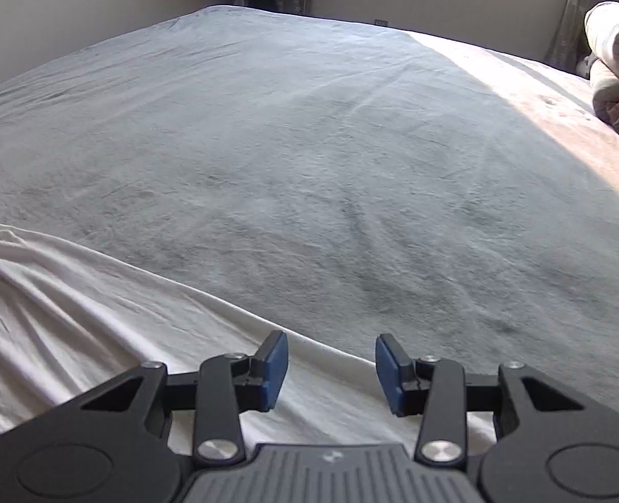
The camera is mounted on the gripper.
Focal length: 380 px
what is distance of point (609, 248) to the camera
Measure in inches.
10.9
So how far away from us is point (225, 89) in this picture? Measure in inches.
21.5
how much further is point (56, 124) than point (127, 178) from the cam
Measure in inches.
4.9
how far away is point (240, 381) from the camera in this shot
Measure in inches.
3.8
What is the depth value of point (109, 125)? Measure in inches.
17.7
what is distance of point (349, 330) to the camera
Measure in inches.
8.7
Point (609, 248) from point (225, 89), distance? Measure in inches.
21.7
